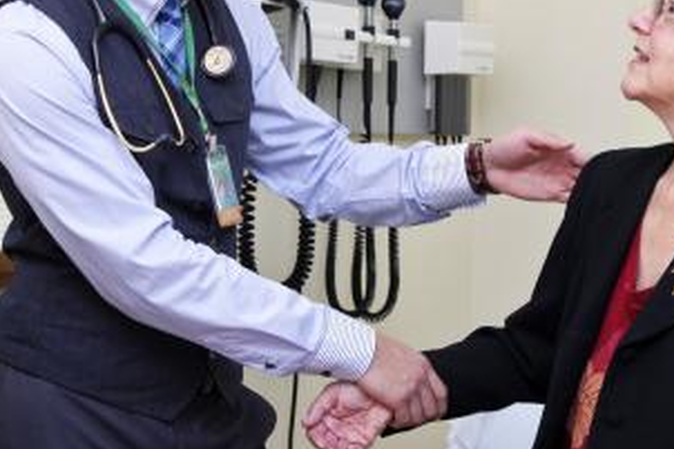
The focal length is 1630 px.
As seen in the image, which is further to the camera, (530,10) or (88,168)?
(530,10)

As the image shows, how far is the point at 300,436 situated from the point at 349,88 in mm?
635

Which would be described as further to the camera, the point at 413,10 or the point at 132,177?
the point at 413,10

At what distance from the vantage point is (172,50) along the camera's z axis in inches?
85.7

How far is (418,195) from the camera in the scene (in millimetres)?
2409

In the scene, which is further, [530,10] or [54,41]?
[530,10]

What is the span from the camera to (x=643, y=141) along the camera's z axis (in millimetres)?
3227

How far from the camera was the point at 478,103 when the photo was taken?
337cm

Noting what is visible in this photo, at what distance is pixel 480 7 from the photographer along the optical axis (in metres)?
3.37

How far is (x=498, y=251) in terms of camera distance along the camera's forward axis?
3340mm

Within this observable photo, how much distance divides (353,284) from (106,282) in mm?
991

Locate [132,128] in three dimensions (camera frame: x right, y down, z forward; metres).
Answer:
(-0.25, -0.12, 2.02)

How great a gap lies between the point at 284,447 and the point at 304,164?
668 mm

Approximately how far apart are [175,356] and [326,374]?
0.20 m

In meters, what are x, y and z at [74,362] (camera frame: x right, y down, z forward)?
(-0.33, 0.17, 2.04)

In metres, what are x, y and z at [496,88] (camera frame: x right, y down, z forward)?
(0.33, -0.28, 3.35)

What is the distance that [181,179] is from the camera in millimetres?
2077

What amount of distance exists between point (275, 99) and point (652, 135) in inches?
43.7

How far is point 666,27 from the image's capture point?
1958 mm

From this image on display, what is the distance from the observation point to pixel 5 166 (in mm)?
2019

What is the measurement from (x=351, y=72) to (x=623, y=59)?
565 millimetres
